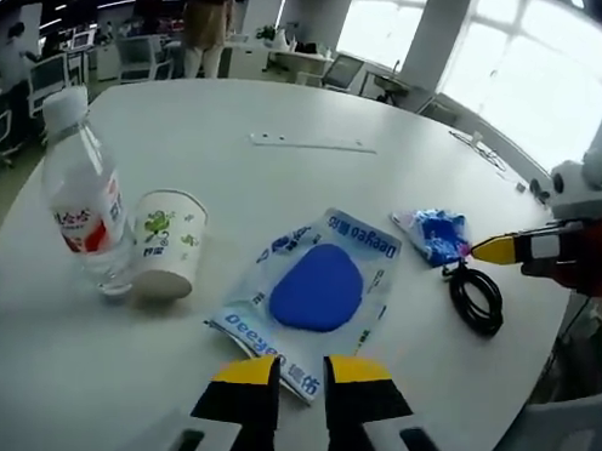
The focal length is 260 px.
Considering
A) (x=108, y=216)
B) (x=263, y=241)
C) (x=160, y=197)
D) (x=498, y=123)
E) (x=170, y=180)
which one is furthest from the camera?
(x=498, y=123)

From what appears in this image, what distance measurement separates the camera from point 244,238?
27.5cm

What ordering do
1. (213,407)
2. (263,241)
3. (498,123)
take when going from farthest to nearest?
(498,123), (263,241), (213,407)

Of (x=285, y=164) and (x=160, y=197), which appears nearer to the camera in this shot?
(x=160, y=197)

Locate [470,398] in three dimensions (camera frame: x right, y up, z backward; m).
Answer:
(0.180, -0.178, -0.178)

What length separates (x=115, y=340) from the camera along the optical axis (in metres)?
0.15

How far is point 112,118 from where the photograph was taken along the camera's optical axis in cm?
44.8

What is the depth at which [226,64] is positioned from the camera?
2.48 metres

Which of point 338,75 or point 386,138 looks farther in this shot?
point 338,75

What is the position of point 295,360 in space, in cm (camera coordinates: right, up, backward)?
(-0.4, -10.6, -18.1)

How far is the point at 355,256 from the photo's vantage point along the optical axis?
0.920ft

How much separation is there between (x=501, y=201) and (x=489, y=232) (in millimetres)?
325

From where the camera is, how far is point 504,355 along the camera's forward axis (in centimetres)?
22.5

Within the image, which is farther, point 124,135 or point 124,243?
point 124,135

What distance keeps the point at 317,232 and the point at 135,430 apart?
0.887ft

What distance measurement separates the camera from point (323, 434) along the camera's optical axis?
0.14 m

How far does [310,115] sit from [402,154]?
26.6 cm

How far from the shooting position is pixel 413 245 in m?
0.34

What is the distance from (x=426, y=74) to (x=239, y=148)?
2940 mm

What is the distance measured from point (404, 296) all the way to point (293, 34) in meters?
6.18

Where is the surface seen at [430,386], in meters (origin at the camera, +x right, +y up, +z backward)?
(0.125, -0.152, -0.187)

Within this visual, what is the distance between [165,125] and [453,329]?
60.0cm

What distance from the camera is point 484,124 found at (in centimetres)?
191.4
